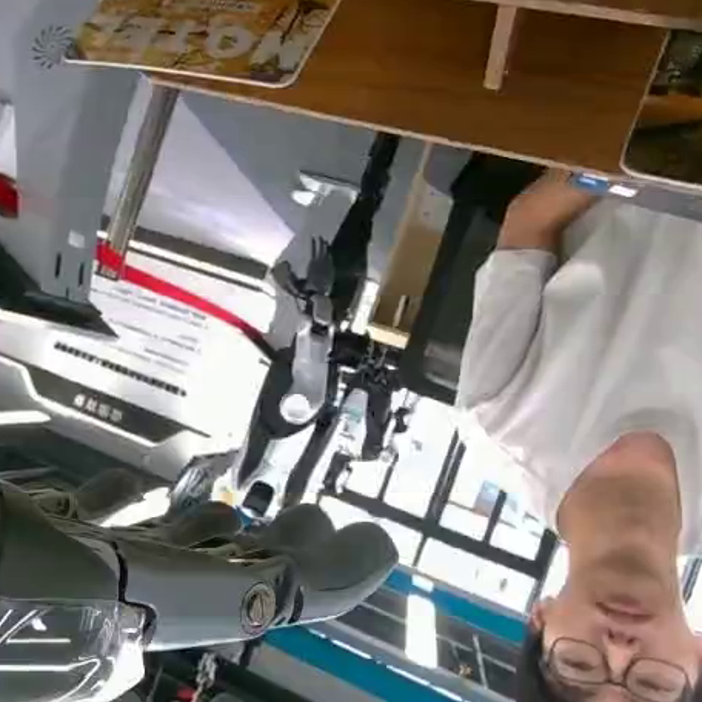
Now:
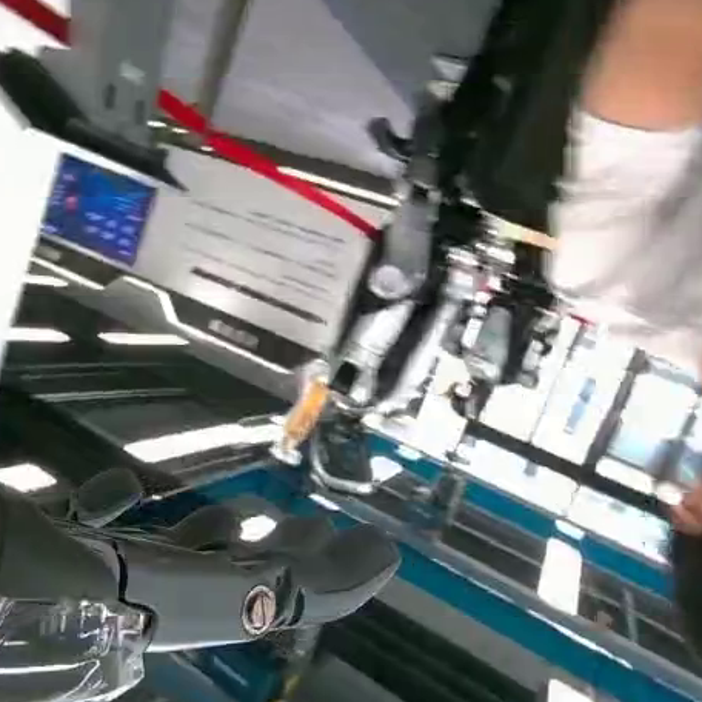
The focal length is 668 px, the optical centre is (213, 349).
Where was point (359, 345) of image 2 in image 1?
[271, 465]
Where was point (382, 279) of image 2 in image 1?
[290, 407]
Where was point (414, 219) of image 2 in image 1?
[315, 352]
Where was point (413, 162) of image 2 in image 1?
[313, 301]
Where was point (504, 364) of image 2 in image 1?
[364, 441]
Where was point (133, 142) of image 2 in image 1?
[74, 300]
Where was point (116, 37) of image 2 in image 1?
[66, 210]
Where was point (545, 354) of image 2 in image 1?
[400, 432]
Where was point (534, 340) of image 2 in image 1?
[392, 420]
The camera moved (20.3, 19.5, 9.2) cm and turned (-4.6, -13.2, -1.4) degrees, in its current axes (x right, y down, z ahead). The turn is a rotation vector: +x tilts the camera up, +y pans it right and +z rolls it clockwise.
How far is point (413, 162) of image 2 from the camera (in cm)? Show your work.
Same point in image 1: (313, 301)
Lens distortion: small
With the camera's turn undone = (313, 301) rotated by (4.6, 13.2, 1.4) degrees = (483, 246)
Parallax in y = 246 - 162 = 84 px
Pixels from centre = 246 - 349 = -103 px
Depth = (focal length * move down - pixels from centre * move ahead) / parallax = (668 * 19.5 - (-103) * 9.2) / 84 = (13026 - (-947.6)) / 84 = 13973.6 / 84 = 166.4 cm
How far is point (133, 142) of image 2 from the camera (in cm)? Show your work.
Same point in image 1: (74, 300)
Lens distortion: small
With the camera's turn undone = (74, 300) rotated by (4.6, 13.2, 1.4) degrees = (231, 246)
Parallax in y = 246 - 142 = 104 px
Pixels from centre = 246 - 349 = -103 px
Depth = (focal length * move down - pixels from centre * move ahead) / parallax = (668 * 19.5 - (-103) * 9.2) / 104 = (13026 - (-947.6)) / 104 = 13973.6 / 104 = 134.4 cm
